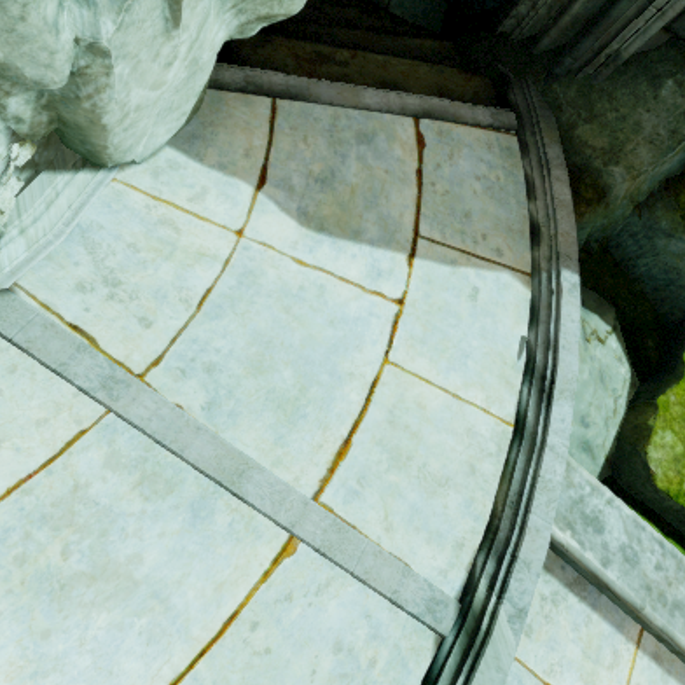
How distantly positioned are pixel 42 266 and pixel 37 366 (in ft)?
2.18

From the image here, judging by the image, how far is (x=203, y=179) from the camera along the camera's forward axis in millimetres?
4369

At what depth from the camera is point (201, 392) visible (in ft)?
13.0

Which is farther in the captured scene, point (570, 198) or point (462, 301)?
point (570, 198)

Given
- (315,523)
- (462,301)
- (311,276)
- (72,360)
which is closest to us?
(72,360)

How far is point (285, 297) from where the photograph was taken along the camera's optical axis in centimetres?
435

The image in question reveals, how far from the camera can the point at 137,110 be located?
10.7 feet

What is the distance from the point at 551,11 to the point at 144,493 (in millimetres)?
5809

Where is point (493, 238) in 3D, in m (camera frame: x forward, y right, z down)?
(5.22, 1.48, -1.03)

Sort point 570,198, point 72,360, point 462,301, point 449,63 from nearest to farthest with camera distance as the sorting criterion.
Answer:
1. point 72,360
2. point 462,301
3. point 570,198
4. point 449,63

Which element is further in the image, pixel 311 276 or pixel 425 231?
pixel 425 231

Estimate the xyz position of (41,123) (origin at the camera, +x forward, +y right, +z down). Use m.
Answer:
(3.25, -1.73, -1.29)

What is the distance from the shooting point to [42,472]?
3.57 m

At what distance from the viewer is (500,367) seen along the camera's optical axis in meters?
4.85

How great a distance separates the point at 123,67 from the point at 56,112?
0.65 meters

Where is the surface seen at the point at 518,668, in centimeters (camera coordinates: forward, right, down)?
(432, 130, 232)

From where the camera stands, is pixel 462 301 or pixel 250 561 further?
pixel 462 301

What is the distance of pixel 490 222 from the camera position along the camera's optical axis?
207 inches

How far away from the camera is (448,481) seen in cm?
441

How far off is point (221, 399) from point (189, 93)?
2.19 metres

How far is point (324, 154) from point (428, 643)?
3837 millimetres

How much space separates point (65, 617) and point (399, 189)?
3.86m

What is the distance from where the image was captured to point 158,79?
314cm
